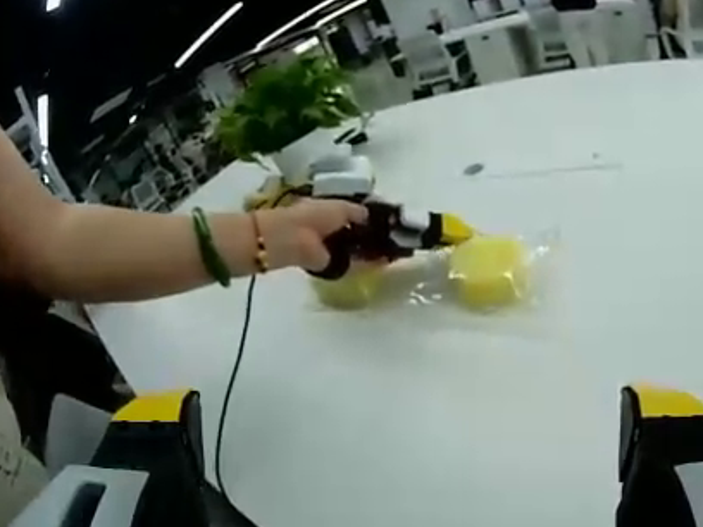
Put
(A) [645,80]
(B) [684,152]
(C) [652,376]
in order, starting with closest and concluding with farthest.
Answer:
(C) [652,376], (B) [684,152], (A) [645,80]

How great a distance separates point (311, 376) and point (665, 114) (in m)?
0.72

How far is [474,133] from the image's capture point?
0.72 m

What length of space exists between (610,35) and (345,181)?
2888 mm

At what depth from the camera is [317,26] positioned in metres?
4.88

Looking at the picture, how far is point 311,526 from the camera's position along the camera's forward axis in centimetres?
25.2

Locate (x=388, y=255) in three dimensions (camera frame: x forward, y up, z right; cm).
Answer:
(40.3, 0.9, 4.1)

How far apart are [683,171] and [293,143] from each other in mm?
774

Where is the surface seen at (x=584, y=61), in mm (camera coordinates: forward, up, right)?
(1992, 1510, 1694)

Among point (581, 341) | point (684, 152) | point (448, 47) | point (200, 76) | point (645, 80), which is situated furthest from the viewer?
point (200, 76)

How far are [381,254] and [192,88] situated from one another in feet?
19.88

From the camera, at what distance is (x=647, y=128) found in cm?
42.9

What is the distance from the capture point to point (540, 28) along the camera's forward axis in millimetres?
2233

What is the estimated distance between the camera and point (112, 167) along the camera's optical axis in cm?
489.0

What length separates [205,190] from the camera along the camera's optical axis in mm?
1723

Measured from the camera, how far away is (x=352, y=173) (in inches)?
15.42

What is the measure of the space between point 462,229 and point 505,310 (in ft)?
0.36

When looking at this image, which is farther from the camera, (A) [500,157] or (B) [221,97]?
(B) [221,97]

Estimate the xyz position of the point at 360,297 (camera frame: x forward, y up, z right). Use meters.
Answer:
(0.449, -0.041, 0.011)

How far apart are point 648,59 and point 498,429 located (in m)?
3.27

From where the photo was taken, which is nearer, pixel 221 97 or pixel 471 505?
pixel 471 505

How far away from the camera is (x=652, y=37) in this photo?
5.766ft

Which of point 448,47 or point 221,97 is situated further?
point 221,97
